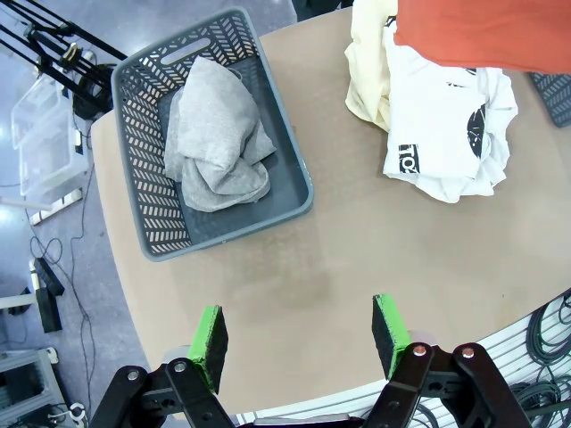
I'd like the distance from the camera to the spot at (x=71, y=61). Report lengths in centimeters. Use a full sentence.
From where the picture was taken, the spot at (x=71, y=61) is about 87.8 cm away.

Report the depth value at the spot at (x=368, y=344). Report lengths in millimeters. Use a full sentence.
The estimated depth of the spot at (x=368, y=344) from the camera is 441 mm.

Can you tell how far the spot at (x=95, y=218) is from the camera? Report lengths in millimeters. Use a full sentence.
The camera is separated from the spot at (x=95, y=218) by 1541 mm.

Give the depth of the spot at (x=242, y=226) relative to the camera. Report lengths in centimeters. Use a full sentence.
The spot at (x=242, y=226) appears at a camera distance of 48.1 cm.

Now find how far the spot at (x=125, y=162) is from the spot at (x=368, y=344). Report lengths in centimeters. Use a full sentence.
Between the spot at (x=368, y=344) and the spot at (x=125, y=162), the distance is 42.7 cm.

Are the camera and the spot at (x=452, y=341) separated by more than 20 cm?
yes

